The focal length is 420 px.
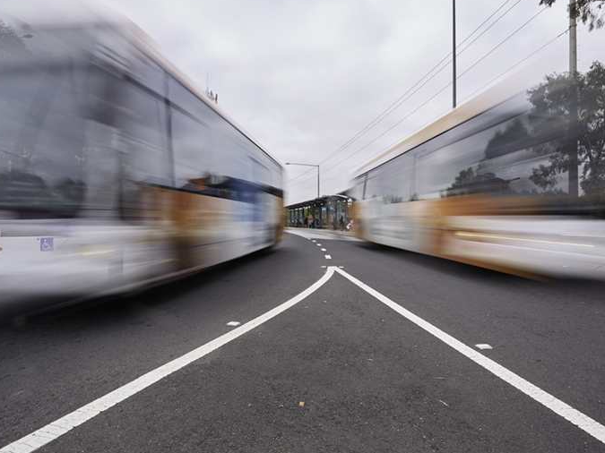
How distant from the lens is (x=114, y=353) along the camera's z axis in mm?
3654

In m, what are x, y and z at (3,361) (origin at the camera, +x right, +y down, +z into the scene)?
(-2.43, 1.09, 3.44)

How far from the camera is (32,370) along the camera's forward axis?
323cm

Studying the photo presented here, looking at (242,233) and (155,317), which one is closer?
(155,317)

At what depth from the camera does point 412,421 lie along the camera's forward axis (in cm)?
243

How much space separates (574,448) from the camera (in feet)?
6.93

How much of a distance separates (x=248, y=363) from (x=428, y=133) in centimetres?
858

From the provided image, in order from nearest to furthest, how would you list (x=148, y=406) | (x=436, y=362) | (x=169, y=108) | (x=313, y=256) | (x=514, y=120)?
(x=148, y=406) < (x=436, y=362) < (x=169, y=108) < (x=514, y=120) < (x=313, y=256)

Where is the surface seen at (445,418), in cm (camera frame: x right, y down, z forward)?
(84, 113, 247)

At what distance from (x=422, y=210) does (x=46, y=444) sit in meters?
9.55

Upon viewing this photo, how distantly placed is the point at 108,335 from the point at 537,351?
405 centimetres

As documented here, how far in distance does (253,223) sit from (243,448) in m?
9.01

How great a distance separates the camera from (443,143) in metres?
9.53

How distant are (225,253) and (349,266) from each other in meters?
3.31

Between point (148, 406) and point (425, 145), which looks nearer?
point (148, 406)

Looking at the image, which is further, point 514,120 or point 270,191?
point 270,191

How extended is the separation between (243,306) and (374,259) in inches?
286

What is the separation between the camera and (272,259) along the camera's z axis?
12.4m

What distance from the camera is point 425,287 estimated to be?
23.1 feet

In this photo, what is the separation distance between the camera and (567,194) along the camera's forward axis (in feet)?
22.1

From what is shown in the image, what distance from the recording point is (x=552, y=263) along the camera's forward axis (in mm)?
6851

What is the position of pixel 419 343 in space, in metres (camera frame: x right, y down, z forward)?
(1.10, 1.10, 3.92)

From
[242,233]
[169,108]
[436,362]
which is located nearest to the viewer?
[436,362]
